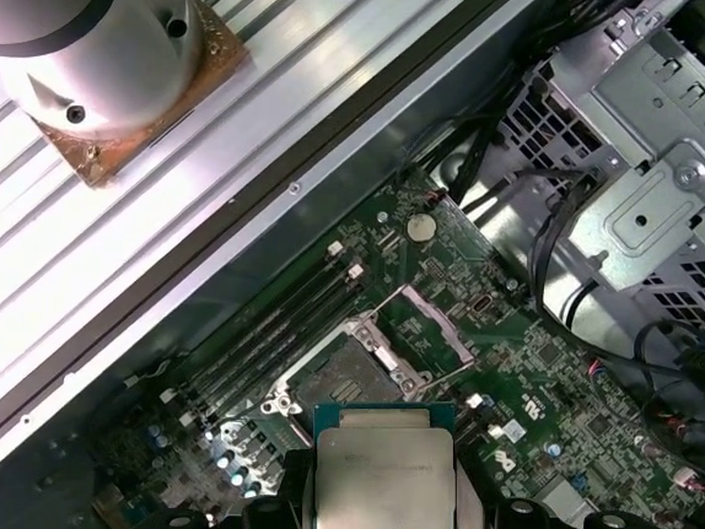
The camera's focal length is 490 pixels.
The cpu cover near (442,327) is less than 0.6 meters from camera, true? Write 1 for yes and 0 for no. 1
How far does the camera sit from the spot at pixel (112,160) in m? 0.361 meters
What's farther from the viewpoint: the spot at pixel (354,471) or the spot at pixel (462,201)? the spot at pixel (462,201)
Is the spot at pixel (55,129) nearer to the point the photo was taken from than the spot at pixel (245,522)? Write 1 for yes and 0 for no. 0
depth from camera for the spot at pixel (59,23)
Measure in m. 0.267 meters
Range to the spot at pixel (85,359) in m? 0.186 meters
